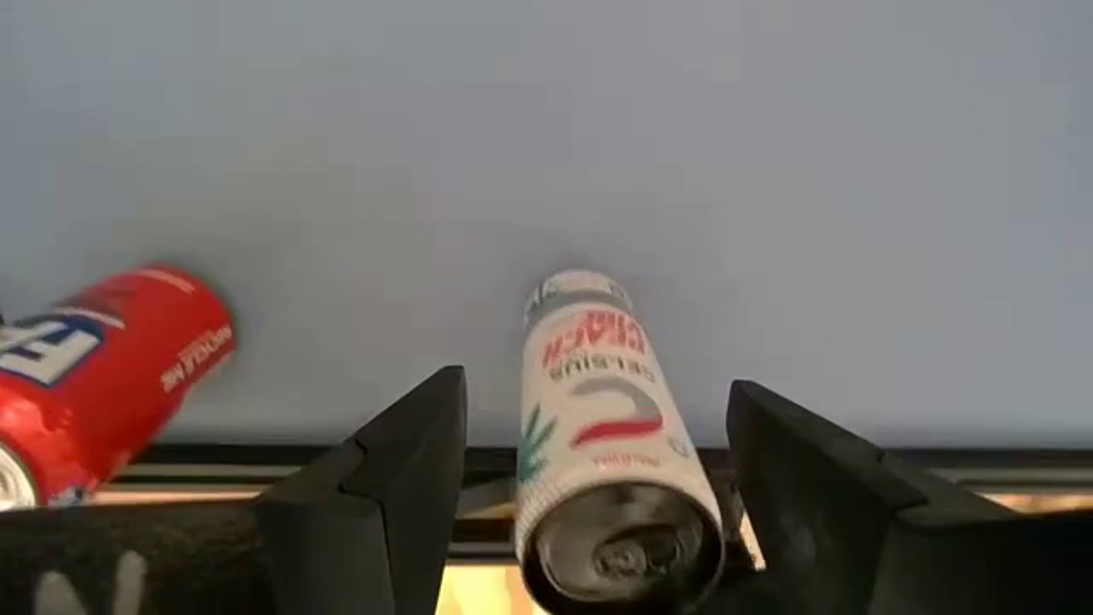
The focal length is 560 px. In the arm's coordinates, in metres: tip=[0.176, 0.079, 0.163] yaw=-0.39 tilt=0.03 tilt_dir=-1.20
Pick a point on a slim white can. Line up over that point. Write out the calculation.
Slim white can: at (620, 547)
Where the gripper would land: (569, 224)
Gap right in the picture ≈ 0.008 m
Gap up in the picture ≈ -0.052 m
Picture right, in the arm's axes = (cos(yaw), sin(yaw)) = (cos(-0.39), sin(-0.39)) = (0.925, -0.380)
Picture up, in the arm's axes = (-sin(yaw), cos(yaw)) = (0.380, 0.925)
Move = gap right * picture right + gap up * picture up = 0.008 * (0.925, -0.380) + (-0.052) * (0.380, 0.925) = (-0.012, -0.051) m
Target = tip + move = (0.176, 0.079) + (-0.012, -0.051) = (0.164, 0.028) m
Distance to move = sqrt((-0.012)^2 + (-0.051)^2) = 0.052 m
Already lined up (within 0.02 m)? 0.052 >= 0.02, so no
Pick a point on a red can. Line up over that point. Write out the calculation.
Red can: at (108, 357)
Where the gripper would land: (569, 224)
Gap right in the picture ≈ -0.166 m
Gap up in the picture ≈ -0.031 m
Picture right, in the arm's axes = (cos(yaw), sin(yaw)) = (cos(-0.39), sin(-0.39)) = (0.925, -0.380)
Picture up, in the arm's axes = (-sin(yaw), cos(yaw)) = (0.380, 0.925)
Move = gap right * picture right + gap up * picture up = -0.166 * (0.925, -0.380) + (-0.031) * (0.380, 0.925) = (-0.165, 0.034) m
Target = tip + move = (0.176, 0.079) + (-0.165, 0.034) = (0.011, 0.113) m
Distance to move = sqrt((-0.165)^2 + 0.034^2) = 0.168 m
Already lined up (within 0.02 m)? 0.168 >= 0.02, so no
